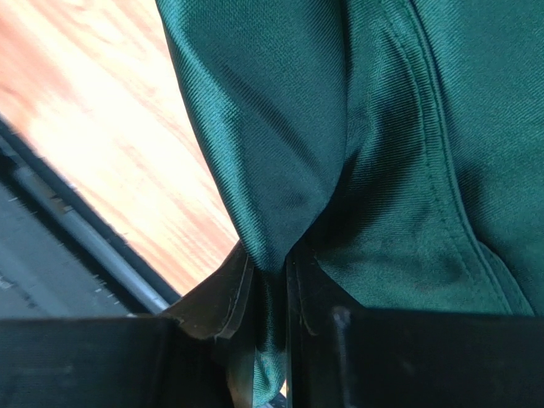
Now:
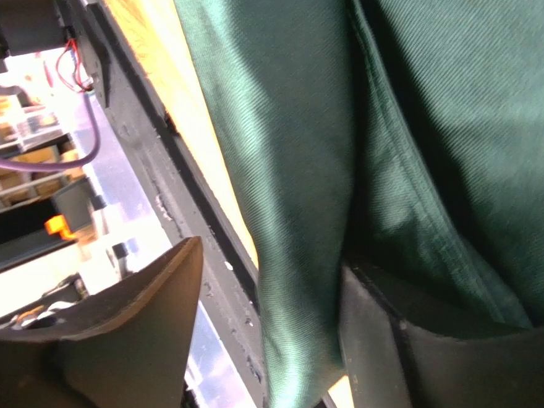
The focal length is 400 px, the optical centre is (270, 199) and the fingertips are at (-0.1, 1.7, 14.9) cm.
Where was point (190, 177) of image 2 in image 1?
[51, 220]
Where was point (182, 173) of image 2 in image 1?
[39, 215]
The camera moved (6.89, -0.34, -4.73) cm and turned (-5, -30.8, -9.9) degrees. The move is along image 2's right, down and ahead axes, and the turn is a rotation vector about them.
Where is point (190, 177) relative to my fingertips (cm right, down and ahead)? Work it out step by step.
Same point in image 1: (51, 220)
Lens distortion: small
Corrected for the turn = (51, 220) rotated by (5, 30.8, 9.9) degrees = (286, 168)
Disparity in x = 286 - 190 = 96 px
Pixels from centre = 286 - 270 = 16 px
Depth = (focal length * move right - pixels from centre * move ahead) / disparity = (400 * 6.89 - 16 * (-4.73)) / 96 = (2756 - (-75.68)) / 96 = 2831.68 / 96 = 29.5 cm
Right of the camera = (x - centre x) * depth / focal length = (190 - 270) * 29.5 / 400 = -5.9 cm
Down from the camera = (y - centre y) * depth / focal length = (177 - 199) * 29.5 / 400 = -1.6 cm
Offset = (right, down, depth) - fingertips = (-5.9, -1.6, 29.5) - (-0.1, 1.7, 14.9) = (-5.8, -3.3, 14.6) cm
Between the fingers? no
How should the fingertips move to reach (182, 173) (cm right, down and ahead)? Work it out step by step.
Same point in image 1: (39, 215)
Lens distortion: small
Corrected for the turn = (39, 215) rotated by (5, 30.8, 9.9) degrees = (278, 162)
Disparity in x = 278 - 182 = 96 px
Pixels from centre = 278 - 270 = 8 px
Depth = (focal length * move right - pixels from centre * move ahead) / disparity = (400 * 6.89 - 8 * (-4.73)) / 96 = (2756 - (-37.84)) / 96 = 2793.84 / 96 = 29.1 cm
Right of the camera = (x - centre x) * depth / focal length = (182 - 270) * 29.1 / 400 = -6.4 cm
Down from the camera = (y - centre y) * depth / focal length = (173 - 199) * 29.1 / 400 = -1.9 cm
Offset = (right, down, depth) - fingertips = (-6.4, -1.9, 29.1) - (-0.1, 1.7, 14.9) = (-6.3, -3.6, 14.2) cm
Between the fingers? no
